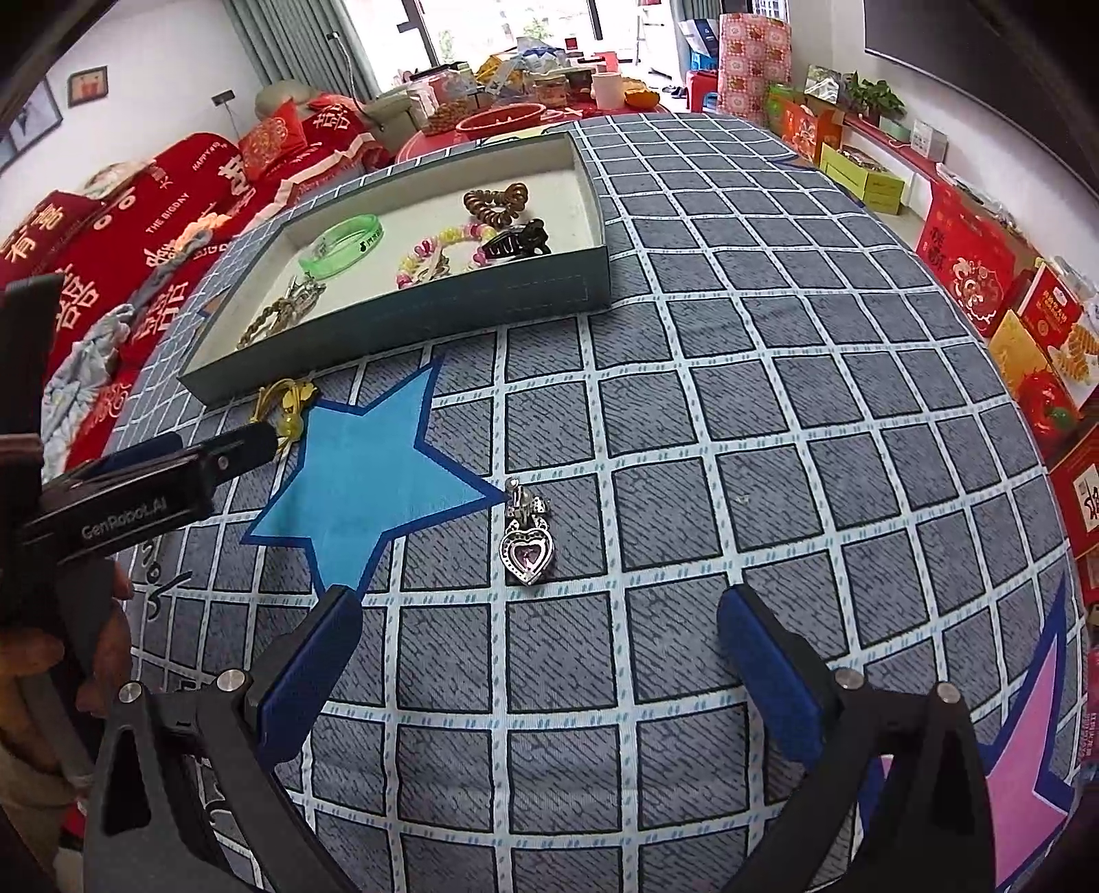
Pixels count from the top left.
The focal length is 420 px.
Is the heart pendant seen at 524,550 narrow enough to grasp if the fingers open to 1.3 inches?
1) Yes 2) No
Answer: 1
where is the heart pendant seen at 524,550 relative to the blue star seen at 368,481 in camera left/right, up/down, forward/back terms?
1) left by 2.7 inches, up by 0.8 inches, back by 1.2 inches 2) right by 2.7 inches, up by 0.8 inches, back by 1.2 inches 3) left by 2.7 inches, down by 0.8 inches, back by 1.2 inches 4) right by 2.7 inches, down by 0.8 inches, back by 1.2 inches
Answer: 4
